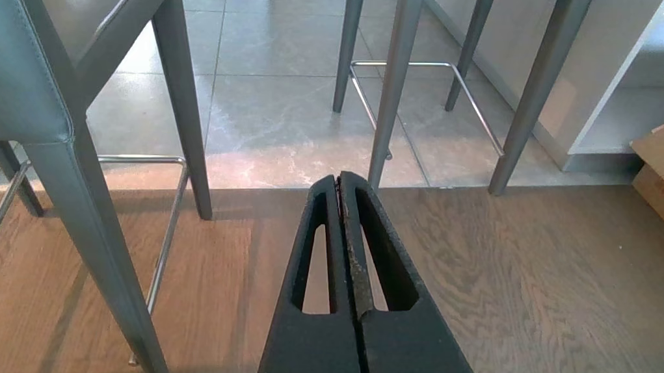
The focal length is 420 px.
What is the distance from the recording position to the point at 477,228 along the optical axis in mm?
1035

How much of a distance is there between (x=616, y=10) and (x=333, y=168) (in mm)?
737

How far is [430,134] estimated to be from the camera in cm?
130.9

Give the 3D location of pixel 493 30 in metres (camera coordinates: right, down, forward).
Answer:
(0.552, -0.532, 1.485)

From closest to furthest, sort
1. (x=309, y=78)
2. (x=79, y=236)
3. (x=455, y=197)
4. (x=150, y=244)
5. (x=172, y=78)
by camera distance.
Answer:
(x=79, y=236)
(x=172, y=78)
(x=150, y=244)
(x=455, y=197)
(x=309, y=78)

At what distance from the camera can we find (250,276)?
0.860 m

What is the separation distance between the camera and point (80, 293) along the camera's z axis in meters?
0.784

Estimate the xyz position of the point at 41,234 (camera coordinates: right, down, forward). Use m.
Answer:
(-0.636, 0.104, 0.874)

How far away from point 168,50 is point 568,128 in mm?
991

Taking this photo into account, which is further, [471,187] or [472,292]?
[471,187]

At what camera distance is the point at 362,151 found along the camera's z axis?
1.218m

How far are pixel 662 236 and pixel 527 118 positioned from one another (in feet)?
1.595

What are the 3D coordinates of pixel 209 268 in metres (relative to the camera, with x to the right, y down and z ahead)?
(-0.258, 0.172, 0.864)

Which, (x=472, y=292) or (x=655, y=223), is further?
(x=655, y=223)

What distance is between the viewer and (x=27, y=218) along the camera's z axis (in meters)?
0.899

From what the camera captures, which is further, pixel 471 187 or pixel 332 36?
pixel 332 36

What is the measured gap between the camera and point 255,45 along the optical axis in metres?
1.647

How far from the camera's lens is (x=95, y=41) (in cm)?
35.5

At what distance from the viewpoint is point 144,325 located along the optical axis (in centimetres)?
51.6

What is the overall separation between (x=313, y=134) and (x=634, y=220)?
0.881 meters

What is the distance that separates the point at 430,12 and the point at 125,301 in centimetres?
203.3

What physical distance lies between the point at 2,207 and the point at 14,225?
174mm

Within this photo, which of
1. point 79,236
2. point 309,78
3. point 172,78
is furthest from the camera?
point 309,78
